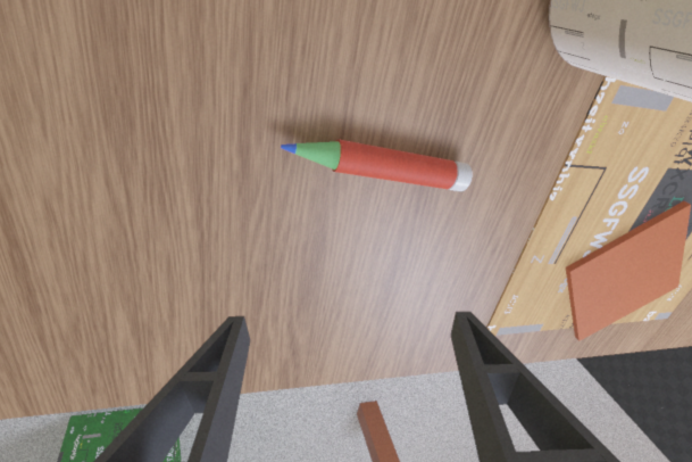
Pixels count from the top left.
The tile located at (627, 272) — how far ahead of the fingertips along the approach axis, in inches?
6.4in.
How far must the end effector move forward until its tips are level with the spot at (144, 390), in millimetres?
79mm.
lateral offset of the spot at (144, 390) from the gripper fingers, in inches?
5.1in left.
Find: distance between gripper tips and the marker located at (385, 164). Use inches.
4.3in.
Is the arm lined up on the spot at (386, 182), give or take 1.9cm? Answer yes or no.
No.
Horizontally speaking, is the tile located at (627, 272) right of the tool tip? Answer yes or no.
Yes.
